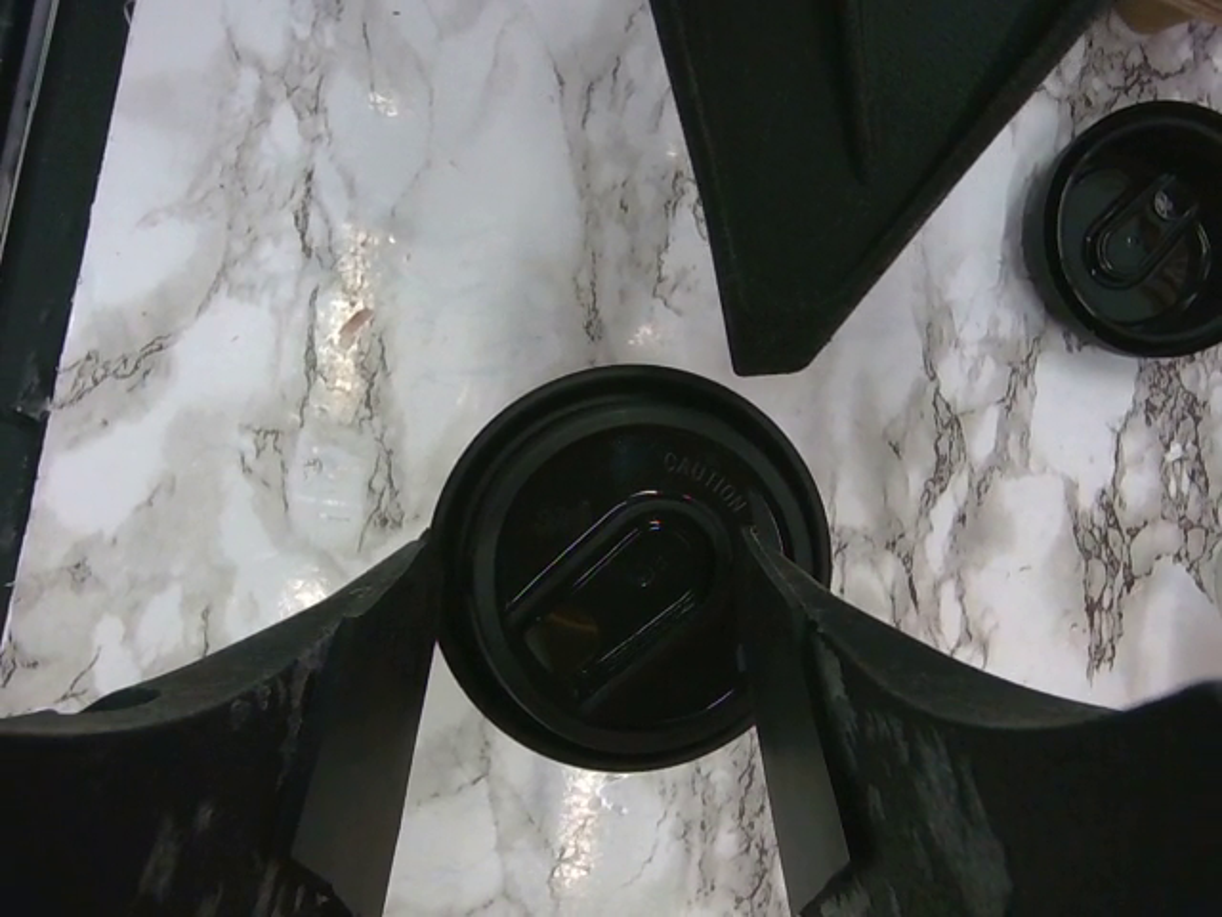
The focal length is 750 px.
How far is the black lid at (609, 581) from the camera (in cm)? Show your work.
Real size ≈ 8.3 cm
Opposite edges: (525, 742), (713, 384)
Size in pixels = √((713 - 525)² + (742 - 384)²) = 404 px
Depth = focal length · real size / size in pixels = 750 · 8.3 / 404 = 15.4 cm
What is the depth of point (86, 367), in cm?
24.6
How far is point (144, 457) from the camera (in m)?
0.246
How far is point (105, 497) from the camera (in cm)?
24.5
